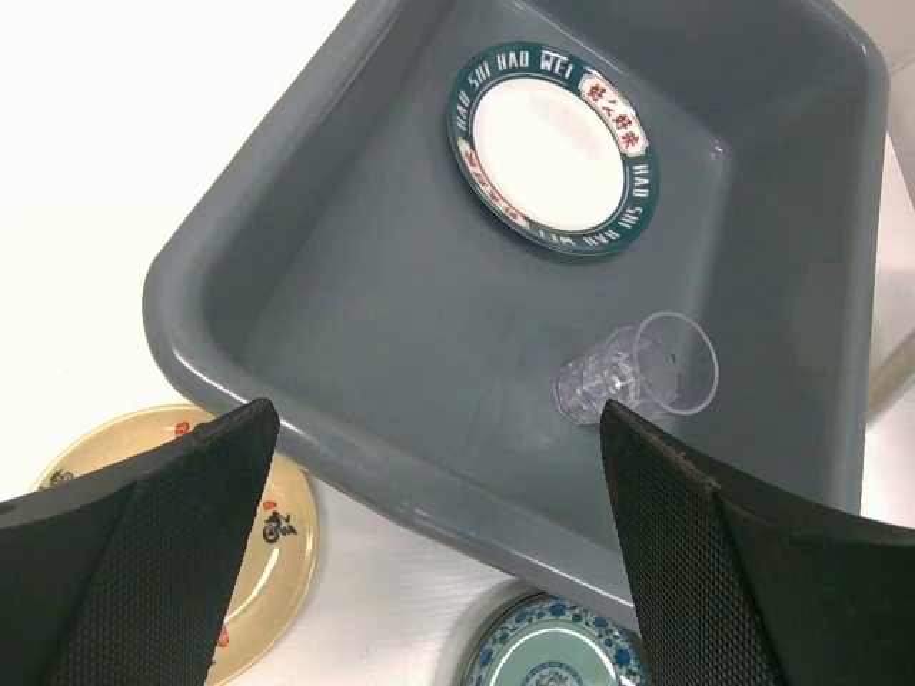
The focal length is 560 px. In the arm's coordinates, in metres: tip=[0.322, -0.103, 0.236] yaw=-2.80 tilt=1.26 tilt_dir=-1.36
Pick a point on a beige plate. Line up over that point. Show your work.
Beige plate: at (278, 568)
Spot straight below the gripper: (366, 453)
Offset right in the picture ~ -0.014 m
Offset up in the picture ~ -0.046 m
Picture right, in the arm's axes = (cos(yaw), sin(yaw)) = (cos(-2.80), sin(-2.80)) = (-0.942, -0.335)
Picture up, in the arm's axes = (-sin(yaw), cos(yaw)) = (0.335, -0.942)
Move = offset right * picture right + offset up * picture up = -0.014 * (-0.942, -0.335) + (-0.046) * (0.335, -0.942) = (-0.002, 0.048) m
Goal = tip + move = (0.322, -0.103) + (-0.002, 0.048) = (0.320, -0.055) m
Length of the move = sqrt((-0.002)**2 + 0.048**2) = 0.048 m
Lined up before moving (within 0.02 m)? 0.048 >= 0.02, so no
